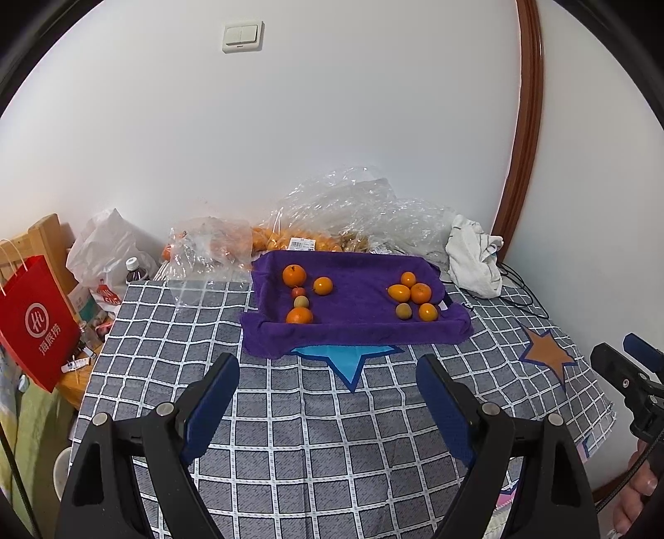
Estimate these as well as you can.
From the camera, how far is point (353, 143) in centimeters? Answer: 53.6 cm
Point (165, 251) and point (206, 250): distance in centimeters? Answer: 12.9 cm
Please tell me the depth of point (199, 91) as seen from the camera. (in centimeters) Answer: 39.8 cm
